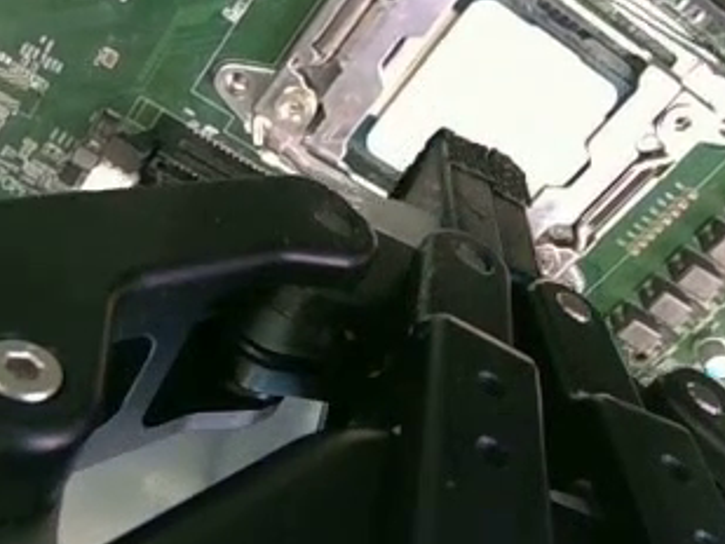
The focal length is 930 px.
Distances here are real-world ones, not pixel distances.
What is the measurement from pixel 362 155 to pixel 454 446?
133 mm

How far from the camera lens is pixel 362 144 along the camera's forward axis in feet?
0.677

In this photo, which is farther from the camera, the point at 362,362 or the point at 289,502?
the point at 362,362

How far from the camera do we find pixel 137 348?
0.095 metres

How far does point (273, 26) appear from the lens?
19.7cm

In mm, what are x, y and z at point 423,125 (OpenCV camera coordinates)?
(13, -32, 199)

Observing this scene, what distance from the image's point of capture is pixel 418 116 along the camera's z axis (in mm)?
198

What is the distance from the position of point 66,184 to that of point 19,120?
18mm

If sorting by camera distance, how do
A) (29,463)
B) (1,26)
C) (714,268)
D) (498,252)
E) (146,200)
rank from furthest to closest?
(714,268)
(1,26)
(498,252)
(146,200)
(29,463)

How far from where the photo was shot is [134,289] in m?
0.089

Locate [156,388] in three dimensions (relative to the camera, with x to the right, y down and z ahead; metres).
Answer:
(-0.022, 0.013, 0.103)

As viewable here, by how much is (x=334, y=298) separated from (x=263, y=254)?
1.2 cm

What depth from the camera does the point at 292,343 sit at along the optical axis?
4.37 inches

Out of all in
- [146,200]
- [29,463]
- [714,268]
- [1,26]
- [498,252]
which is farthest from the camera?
[714,268]

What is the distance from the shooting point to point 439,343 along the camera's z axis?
97 mm

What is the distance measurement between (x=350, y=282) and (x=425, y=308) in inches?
0.40

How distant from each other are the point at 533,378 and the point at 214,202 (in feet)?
0.134

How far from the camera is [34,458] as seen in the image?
2.79 inches

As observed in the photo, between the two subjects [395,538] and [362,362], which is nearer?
[395,538]

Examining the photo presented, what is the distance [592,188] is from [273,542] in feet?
0.501

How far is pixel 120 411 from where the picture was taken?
9.7cm

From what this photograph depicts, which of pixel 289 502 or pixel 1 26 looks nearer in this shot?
pixel 289 502

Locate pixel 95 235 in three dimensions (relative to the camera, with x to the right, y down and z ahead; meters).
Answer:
(-0.026, -0.004, 0.092)
